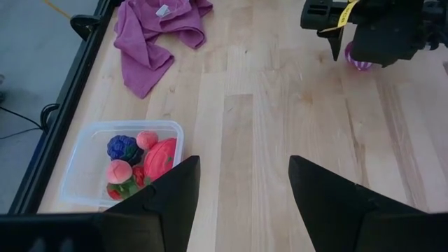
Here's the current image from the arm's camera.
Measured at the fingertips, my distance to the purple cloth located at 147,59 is 39.7 cm.
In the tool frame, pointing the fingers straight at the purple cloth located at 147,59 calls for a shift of 16.4 cm to the left and 3.2 cm up.
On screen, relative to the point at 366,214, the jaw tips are higher.
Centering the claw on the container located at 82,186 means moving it 22.6 cm to the left and 14.2 cm down.
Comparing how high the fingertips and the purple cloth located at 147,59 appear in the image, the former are lower.
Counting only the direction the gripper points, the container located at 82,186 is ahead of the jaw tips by 19.0 cm.
